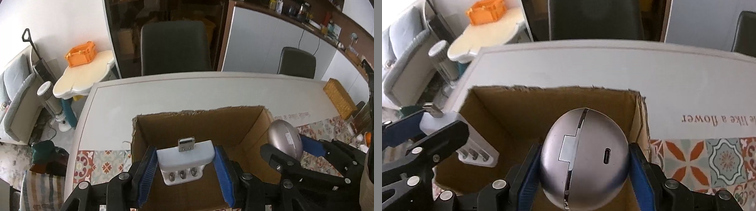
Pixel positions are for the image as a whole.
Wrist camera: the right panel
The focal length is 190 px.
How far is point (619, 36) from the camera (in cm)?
77.7
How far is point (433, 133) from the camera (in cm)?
9.2
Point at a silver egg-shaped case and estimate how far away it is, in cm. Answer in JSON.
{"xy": [584, 161], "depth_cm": 9.3}
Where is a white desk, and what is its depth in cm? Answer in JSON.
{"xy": [674, 72], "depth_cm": 42.4}
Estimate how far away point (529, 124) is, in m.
0.28
